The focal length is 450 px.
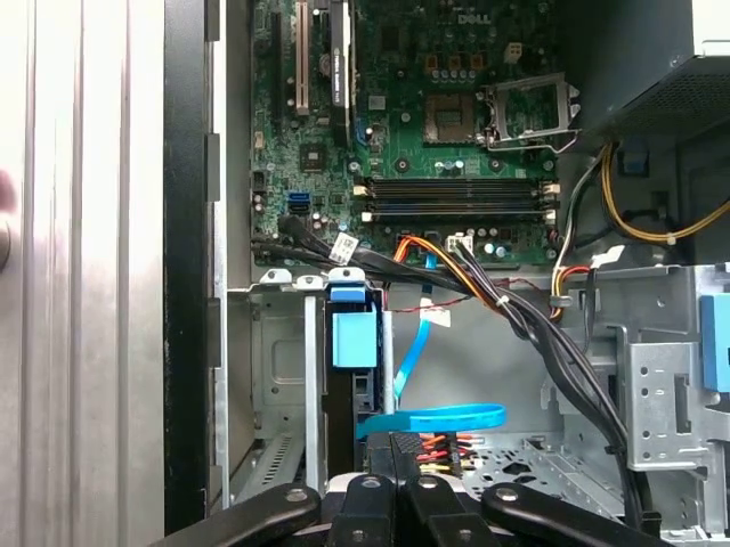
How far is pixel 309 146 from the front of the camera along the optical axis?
0.36 meters

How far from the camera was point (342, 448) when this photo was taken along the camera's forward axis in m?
0.22

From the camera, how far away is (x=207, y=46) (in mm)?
207

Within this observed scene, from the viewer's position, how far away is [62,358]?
14.65 inches

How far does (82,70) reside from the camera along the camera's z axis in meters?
0.38

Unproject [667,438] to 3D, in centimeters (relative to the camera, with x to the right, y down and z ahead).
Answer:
(14.6, 7.6, 21.4)

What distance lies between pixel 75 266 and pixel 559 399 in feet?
1.29

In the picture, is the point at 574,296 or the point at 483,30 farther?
the point at 483,30

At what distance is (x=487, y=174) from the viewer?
36.3cm

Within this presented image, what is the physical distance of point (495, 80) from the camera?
364 millimetres

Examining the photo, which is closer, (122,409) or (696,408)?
(696,408)

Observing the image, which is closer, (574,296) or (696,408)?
(696,408)

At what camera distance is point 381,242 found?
36.0cm

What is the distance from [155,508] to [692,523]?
1.217 feet

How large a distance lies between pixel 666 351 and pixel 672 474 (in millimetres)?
71

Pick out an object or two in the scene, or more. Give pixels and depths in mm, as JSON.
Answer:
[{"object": "motherboard", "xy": [457, 124], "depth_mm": 363}]

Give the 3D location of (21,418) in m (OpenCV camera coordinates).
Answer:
(-0.282, 0.116, 0.370)

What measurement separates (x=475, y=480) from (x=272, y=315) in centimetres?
19.6
